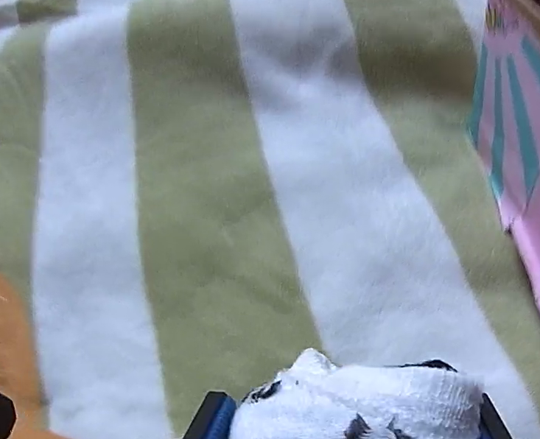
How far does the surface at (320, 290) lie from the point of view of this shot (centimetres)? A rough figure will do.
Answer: 19cm, roughly.
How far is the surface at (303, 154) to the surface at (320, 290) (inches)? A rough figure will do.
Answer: The distance is about 3in.
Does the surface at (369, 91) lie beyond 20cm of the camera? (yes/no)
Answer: yes
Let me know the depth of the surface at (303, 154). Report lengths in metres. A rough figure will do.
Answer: About 0.23m.
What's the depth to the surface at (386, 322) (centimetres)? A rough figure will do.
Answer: Estimated at 18cm.
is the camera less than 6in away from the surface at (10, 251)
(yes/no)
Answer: no
